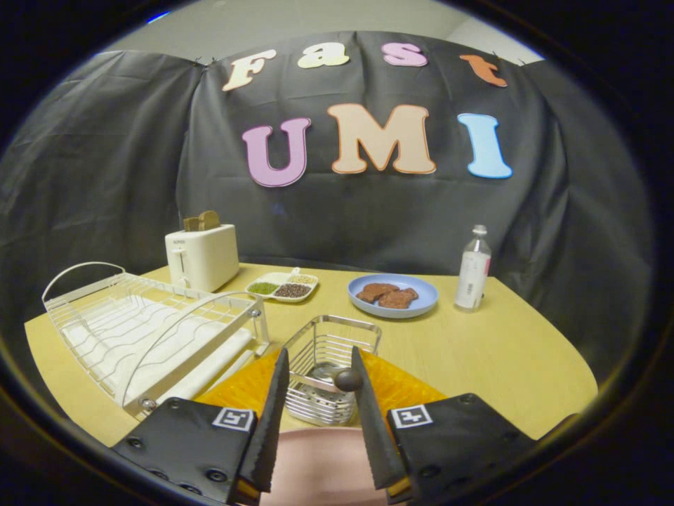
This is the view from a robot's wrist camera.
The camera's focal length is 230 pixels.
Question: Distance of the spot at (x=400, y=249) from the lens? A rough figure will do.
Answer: 735 mm.

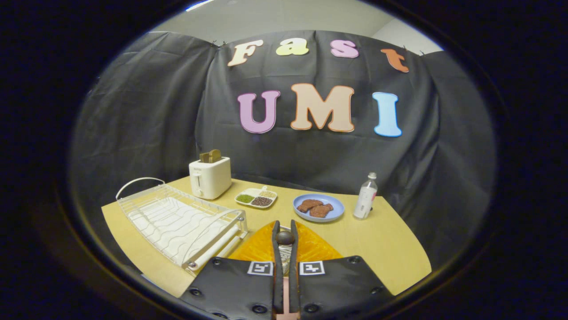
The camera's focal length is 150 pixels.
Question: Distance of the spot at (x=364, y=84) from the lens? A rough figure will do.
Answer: 601 mm.

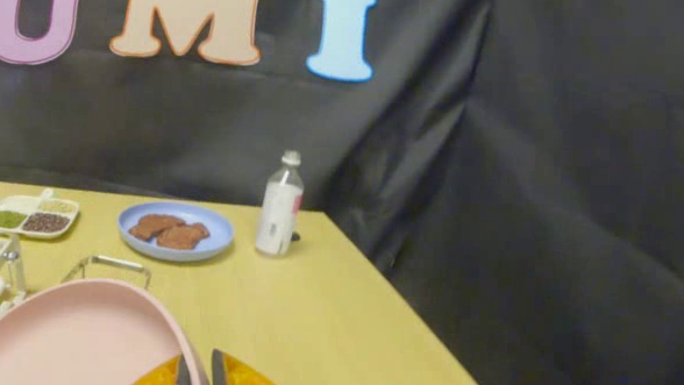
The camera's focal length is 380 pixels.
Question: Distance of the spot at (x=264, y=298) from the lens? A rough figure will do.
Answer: 497 mm.

